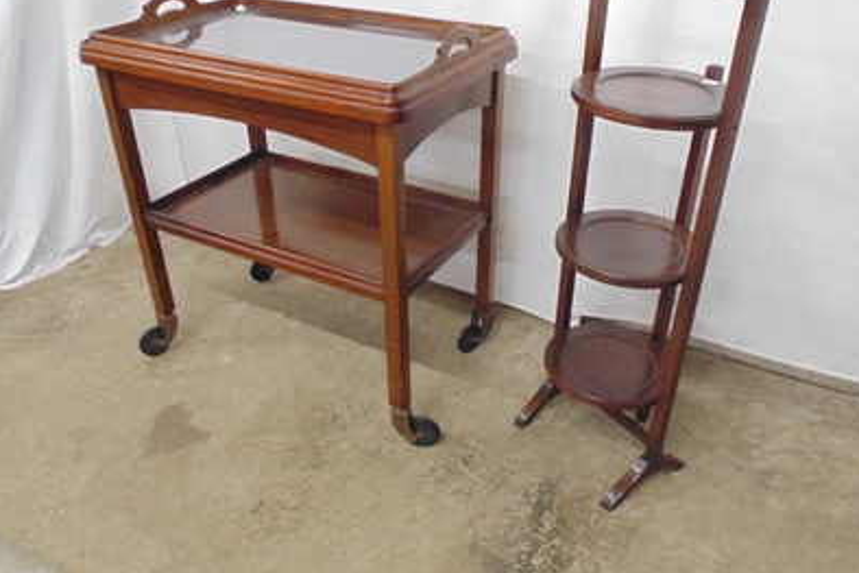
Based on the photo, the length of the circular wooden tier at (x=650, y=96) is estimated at 0.7 feet.
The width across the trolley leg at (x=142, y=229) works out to 0.1 feet.
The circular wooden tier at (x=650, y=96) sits 4.2 feet from the camera.
